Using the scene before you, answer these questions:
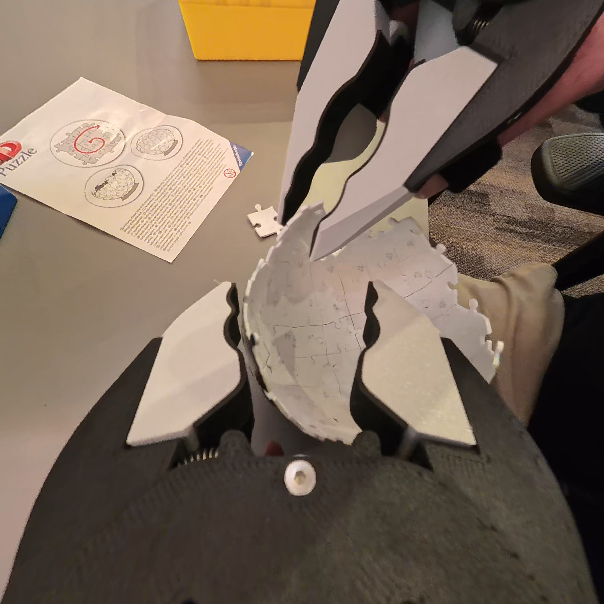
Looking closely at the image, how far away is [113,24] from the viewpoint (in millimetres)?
315

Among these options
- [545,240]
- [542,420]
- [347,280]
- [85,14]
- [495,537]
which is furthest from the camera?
[545,240]

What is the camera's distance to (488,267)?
3.714ft

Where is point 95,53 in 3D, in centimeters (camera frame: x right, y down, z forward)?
(-23.9, -28.7, 29.3)

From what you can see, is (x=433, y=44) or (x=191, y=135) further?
(x=191, y=135)

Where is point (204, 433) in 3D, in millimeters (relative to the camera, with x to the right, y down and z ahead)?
(-24, 33, 64)

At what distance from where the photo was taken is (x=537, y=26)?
0.235ft

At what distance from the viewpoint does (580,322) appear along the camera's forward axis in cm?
24.5

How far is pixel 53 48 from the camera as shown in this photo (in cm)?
28.7

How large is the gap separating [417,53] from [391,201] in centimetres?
5.9

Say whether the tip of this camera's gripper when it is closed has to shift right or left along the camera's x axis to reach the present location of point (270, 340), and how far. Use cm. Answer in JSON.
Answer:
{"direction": "left", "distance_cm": 1.8}

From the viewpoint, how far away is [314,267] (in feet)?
0.567

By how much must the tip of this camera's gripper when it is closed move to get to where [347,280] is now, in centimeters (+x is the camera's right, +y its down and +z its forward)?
(3.2, -0.5, 4.0)

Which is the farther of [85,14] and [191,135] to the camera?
[85,14]

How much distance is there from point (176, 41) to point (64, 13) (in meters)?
0.137

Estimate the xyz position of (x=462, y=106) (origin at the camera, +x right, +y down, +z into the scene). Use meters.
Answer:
(0.054, -0.066, 0.086)

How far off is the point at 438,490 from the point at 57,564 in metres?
0.067

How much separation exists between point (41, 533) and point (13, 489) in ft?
0.596

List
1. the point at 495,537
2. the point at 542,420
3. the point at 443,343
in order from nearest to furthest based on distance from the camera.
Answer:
the point at 495,537
the point at 443,343
the point at 542,420

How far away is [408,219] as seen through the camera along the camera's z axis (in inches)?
6.29

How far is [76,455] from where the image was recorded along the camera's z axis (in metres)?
0.056

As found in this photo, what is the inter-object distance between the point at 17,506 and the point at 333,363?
8.16 inches

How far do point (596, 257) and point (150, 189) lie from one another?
510 millimetres

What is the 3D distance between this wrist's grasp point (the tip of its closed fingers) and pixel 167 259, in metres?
0.138

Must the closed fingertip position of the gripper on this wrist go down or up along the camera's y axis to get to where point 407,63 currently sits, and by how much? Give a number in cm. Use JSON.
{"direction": "up", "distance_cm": 9.9}

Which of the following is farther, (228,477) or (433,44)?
(433,44)

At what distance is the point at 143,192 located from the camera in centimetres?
23.5
